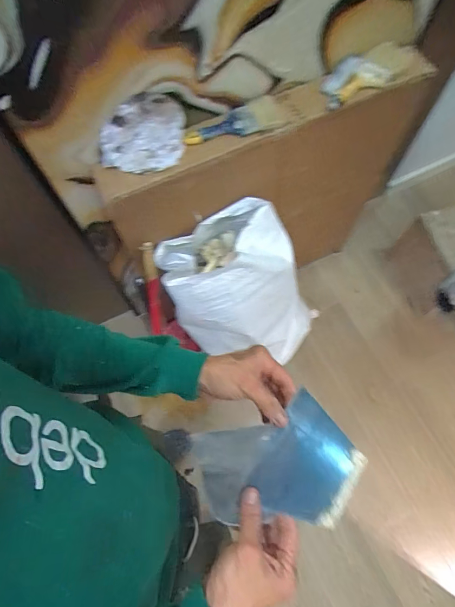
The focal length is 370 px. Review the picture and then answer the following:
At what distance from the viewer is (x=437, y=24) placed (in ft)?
3.201

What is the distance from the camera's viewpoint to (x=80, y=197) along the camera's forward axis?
0.842 meters

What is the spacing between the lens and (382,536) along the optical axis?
1249 millimetres

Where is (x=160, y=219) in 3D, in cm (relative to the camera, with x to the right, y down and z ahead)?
(-16.4, -20.3, 89.4)

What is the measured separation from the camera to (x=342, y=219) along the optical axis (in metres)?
1.363

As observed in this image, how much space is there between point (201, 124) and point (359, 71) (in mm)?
385

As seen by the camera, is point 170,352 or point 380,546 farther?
point 380,546

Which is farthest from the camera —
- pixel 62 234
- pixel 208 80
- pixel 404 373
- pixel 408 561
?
pixel 404 373

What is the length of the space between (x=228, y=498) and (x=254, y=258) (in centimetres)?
56.4

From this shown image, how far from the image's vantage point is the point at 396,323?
149.6cm

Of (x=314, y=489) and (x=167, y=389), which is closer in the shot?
(x=314, y=489)

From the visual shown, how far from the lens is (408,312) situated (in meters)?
1.481

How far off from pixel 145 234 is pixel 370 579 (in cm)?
132.0

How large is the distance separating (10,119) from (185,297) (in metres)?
0.474

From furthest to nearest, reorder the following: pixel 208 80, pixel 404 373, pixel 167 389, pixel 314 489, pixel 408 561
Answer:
1. pixel 404 373
2. pixel 408 561
3. pixel 208 80
4. pixel 167 389
5. pixel 314 489

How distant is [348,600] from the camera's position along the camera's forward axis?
1219 millimetres

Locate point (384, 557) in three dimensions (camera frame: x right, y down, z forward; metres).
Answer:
(0.524, 0.851, 1.230)

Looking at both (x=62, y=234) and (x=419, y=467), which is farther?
(x=419, y=467)

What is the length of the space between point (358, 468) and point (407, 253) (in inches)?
48.35

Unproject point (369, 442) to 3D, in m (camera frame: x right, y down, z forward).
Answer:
(0.521, 0.511, 1.352)

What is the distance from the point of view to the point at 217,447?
1.400 feet

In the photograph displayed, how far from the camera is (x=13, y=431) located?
305mm

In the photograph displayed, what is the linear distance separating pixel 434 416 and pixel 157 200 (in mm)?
1260
